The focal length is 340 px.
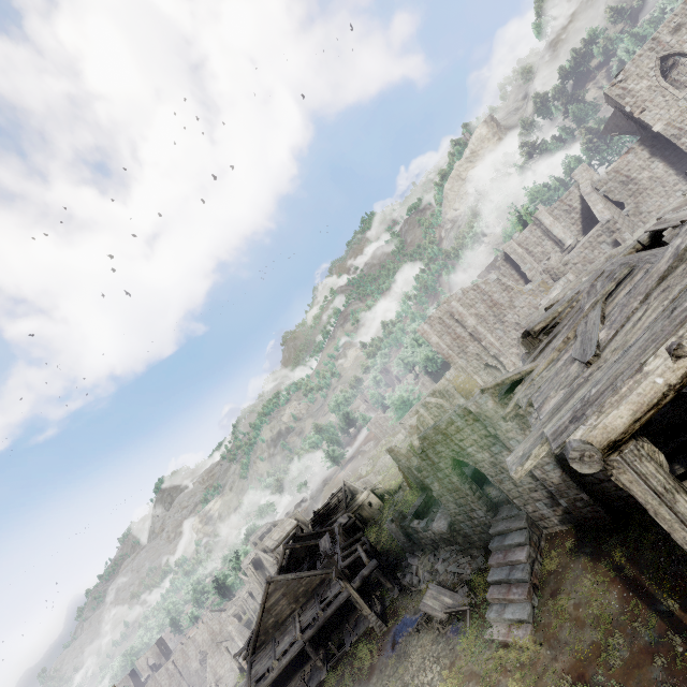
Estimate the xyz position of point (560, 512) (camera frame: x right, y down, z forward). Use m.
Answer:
(10.31, 8.02, 16.30)

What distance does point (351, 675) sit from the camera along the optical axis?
20.8 metres

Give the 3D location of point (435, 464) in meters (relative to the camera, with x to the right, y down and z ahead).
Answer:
(5.42, 7.14, 20.30)

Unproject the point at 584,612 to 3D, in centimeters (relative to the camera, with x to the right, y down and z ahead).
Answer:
(926, 1033, 1320)

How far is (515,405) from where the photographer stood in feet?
20.6

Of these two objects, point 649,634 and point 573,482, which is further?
point 573,482

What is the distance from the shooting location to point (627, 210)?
1145 inches

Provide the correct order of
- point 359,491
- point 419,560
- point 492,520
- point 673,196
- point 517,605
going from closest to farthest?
1. point 517,605
2. point 492,520
3. point 419,560
4. point 673,196
5. point 359,491

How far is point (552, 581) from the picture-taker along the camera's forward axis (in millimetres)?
15164

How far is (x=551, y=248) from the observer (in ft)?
123

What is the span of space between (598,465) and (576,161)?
9529 centimetres

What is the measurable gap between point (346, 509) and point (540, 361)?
50922 mm

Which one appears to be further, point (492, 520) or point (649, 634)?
point (492, 520)

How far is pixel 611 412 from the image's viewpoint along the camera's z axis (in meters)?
3.52

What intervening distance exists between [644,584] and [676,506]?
1349cm

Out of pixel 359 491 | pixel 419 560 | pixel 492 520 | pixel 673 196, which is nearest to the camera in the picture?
pixel 492 520

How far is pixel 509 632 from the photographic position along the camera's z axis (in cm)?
1477

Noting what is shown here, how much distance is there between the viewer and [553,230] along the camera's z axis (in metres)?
36.1

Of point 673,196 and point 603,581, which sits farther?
point 673,196

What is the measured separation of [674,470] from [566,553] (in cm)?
1208

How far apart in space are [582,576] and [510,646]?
412cm

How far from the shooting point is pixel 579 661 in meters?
12.2

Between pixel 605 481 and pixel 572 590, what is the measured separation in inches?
184
